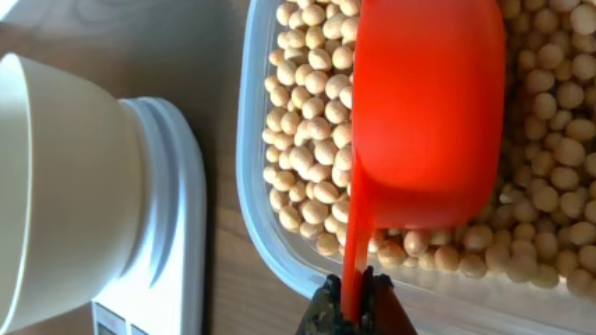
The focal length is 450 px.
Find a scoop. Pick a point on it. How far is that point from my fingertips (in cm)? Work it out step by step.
Where the fingertips would meet: pixel (339, 324), depth ≈ 9.5 cm
Scoop: pixel (430, 53), depth ≈ 8.5 cm
Ahead = object depth - fingertip depth = 8.5 - 9.5 = -1.0 cm
Right of the fingertips ≈ 1.7 cm
Down from the fingertips ≈ -5.5 cm
Straight-line distance = sqrt(ahead^2 + right^2 + down^2) = sqrt((-1.0)^2 + 1.7^2 + (-5.5)^2) = 5.8 cm
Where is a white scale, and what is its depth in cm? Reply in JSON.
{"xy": [147, 304], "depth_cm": 29.9}
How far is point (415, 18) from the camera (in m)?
0.088
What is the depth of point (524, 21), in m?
0.104
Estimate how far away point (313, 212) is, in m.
0.123
